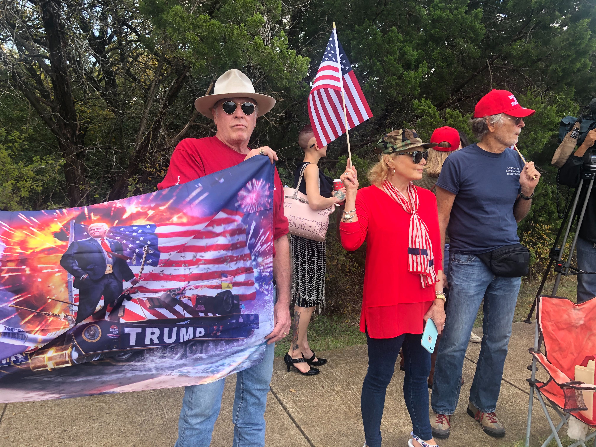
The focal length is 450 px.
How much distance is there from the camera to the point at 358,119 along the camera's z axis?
10.0 ft

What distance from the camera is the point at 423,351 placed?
8.42ft

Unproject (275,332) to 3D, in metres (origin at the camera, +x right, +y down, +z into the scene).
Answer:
(-0.11, 0.54, 2.26)

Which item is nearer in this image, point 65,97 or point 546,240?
point 65,97

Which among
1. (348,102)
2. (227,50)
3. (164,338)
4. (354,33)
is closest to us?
(164,338)

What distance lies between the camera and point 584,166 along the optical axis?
12.4ft

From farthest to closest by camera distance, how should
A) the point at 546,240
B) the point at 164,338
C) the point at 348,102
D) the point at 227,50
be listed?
the point at 546,240
the point at 227,50
the point at 348,102
the point at 164,338

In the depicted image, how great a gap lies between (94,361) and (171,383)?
34cm

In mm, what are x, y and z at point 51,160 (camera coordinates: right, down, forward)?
(-2799, -716, 5164)

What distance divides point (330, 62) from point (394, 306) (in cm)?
157

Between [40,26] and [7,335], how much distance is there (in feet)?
15.6

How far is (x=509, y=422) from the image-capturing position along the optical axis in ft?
10.9

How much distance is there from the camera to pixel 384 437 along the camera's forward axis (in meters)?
3.09

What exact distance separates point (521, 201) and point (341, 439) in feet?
6.62

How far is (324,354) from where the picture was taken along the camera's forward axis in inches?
175

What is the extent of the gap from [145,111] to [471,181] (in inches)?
154

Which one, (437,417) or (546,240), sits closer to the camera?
(437,417)

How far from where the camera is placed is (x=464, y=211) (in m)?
3.05

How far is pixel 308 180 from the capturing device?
3.71 meters

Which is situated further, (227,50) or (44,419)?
(227,50)

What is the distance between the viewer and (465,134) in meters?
4.91

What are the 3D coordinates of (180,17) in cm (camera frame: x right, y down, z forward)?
(-102, -178, 393)

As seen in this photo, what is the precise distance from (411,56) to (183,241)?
4.15 metres
